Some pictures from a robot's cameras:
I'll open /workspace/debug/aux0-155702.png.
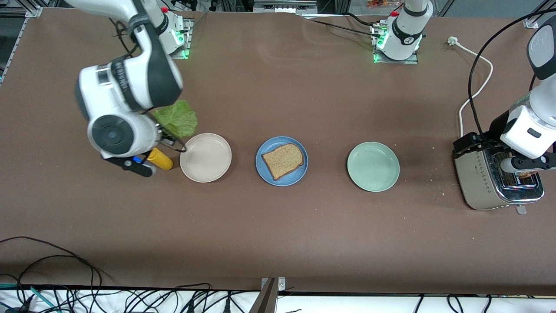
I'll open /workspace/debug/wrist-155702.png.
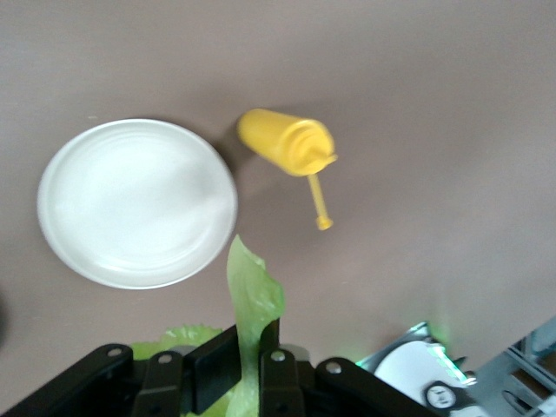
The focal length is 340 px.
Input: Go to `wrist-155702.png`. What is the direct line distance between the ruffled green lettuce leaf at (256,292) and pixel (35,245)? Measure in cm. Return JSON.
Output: {"estimate_cm": 33.4}
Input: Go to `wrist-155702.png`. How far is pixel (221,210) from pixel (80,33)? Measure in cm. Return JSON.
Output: {"estimate_cm": 22.3}
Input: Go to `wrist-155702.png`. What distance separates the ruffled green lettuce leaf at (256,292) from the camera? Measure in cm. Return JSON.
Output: {"estimate_cm": 14.6}
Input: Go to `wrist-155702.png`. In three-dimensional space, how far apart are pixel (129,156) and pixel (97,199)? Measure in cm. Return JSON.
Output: {"estimate_cm": 5.9}
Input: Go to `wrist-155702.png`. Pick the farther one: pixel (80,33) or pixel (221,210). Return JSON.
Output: {"estimate": "pixel (221,210)"}
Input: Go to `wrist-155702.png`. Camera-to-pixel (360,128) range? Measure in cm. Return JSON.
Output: {"estimate_cm": 44.9}
